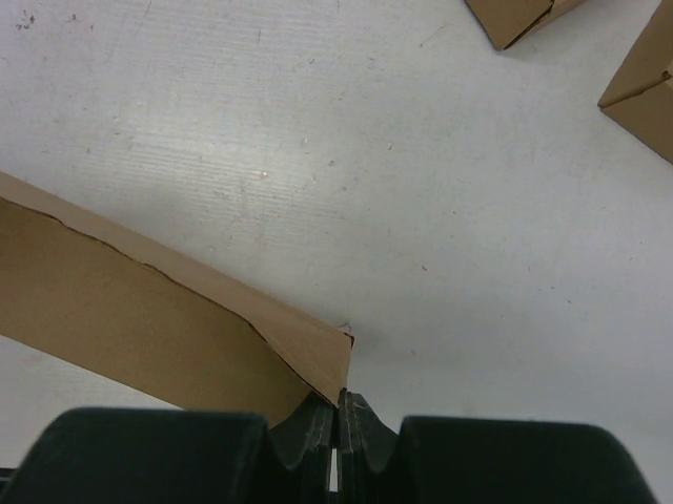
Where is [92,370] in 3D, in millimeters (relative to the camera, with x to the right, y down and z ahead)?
(-135, 67, 228)

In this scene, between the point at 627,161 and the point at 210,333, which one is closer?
the point at 210,333

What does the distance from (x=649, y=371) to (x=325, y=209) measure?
0.245m

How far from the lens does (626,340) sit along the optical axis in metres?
0.276

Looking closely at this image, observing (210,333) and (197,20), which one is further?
(197,20)

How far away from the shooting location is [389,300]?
26.3 cm

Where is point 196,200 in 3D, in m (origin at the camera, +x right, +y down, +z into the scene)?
(-0.084, -0.031, 0.252)

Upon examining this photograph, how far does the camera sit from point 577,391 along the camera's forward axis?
0.274m

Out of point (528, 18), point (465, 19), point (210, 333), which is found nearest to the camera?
point (210, 333)

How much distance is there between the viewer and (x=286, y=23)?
0.255 meters

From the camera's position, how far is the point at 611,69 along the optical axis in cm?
27.2

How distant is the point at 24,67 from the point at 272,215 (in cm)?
17.0

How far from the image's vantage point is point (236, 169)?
25.4 cm

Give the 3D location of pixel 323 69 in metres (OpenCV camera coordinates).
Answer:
(-0.007, -0.113, 0.257)

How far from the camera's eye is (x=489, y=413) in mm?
269

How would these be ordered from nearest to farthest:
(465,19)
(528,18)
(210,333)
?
(210,333) < (528,18) < (465,19)

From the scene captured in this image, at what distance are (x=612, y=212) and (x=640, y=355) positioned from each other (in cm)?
9.9

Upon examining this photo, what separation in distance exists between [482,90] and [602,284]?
15.1 centimetres

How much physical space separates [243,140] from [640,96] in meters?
0.239

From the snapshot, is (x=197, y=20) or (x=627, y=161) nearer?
(x=197, y=20)

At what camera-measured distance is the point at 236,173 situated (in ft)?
0.833

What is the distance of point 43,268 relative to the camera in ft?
0.671

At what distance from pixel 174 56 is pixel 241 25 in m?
0.045
